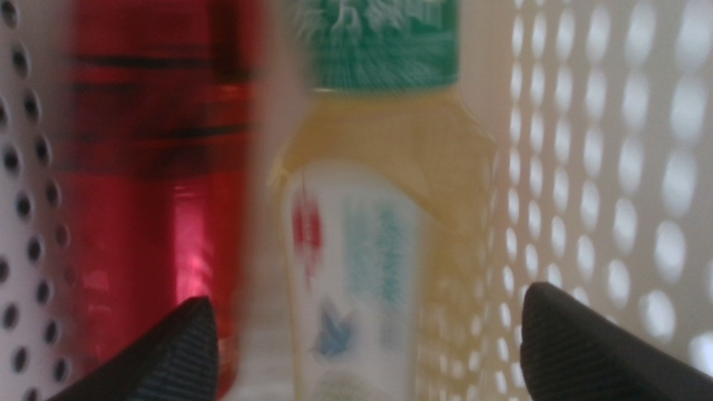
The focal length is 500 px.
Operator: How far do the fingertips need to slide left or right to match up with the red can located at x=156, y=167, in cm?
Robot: left by 7.7 cm
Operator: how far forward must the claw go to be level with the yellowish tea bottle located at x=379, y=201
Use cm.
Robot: 7.2 cm
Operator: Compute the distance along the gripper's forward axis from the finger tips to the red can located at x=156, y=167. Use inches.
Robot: 3.0 in
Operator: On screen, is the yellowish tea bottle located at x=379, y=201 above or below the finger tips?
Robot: above
